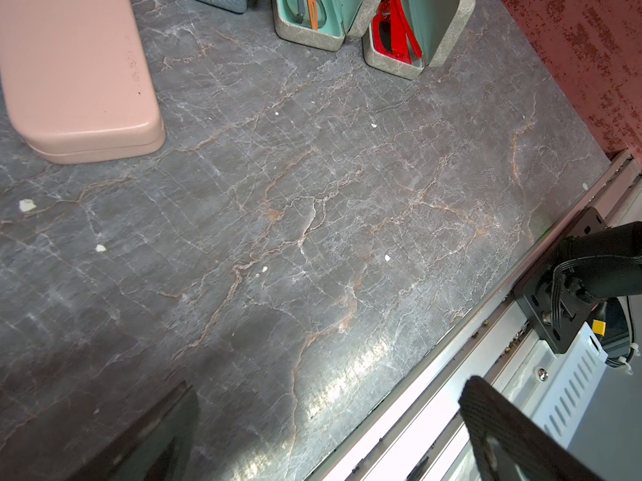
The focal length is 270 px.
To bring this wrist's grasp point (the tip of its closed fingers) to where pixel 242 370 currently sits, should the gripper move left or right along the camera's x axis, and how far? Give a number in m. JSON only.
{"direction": "left", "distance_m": 0.052}

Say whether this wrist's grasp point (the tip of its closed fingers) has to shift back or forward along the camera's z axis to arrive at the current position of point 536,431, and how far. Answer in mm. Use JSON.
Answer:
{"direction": "back", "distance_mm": 29}

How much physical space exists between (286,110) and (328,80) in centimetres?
6.0

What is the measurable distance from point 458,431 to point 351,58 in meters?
0.334

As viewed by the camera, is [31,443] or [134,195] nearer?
[31,443]

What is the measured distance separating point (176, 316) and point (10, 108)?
131 mm

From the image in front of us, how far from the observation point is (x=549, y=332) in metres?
0.250

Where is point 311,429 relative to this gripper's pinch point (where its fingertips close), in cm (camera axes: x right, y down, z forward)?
(-0.9, 6.4, 7.9)

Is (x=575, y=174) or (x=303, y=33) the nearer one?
(x=303, y=33)

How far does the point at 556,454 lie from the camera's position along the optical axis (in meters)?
0.060

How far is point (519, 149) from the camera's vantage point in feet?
1.102

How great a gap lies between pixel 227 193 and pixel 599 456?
1.271 ft

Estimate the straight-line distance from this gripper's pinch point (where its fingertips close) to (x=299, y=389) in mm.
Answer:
94

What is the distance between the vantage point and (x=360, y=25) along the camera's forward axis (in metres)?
0.253

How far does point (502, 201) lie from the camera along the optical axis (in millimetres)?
297

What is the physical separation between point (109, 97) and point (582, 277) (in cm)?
41.7

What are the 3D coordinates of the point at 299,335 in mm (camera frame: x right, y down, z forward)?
(-15, 61, 188)

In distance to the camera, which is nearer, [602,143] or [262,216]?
[262,216]

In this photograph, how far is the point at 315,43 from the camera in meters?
0.263

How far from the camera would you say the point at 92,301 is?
0.158 meters

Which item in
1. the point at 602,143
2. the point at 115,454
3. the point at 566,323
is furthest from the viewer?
the point at 602,143

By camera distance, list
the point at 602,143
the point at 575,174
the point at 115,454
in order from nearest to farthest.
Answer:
the point at 115,454 < the point at 575,174 < the point at 602,143

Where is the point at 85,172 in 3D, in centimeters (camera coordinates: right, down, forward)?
(-14.7, -4.0, 17.5)

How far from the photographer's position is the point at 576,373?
255mm

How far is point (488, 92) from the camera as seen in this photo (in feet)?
1.144

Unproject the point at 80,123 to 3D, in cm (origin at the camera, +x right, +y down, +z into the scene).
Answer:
(-13.2, -6.1, 15.4)

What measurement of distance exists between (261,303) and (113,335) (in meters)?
0.081
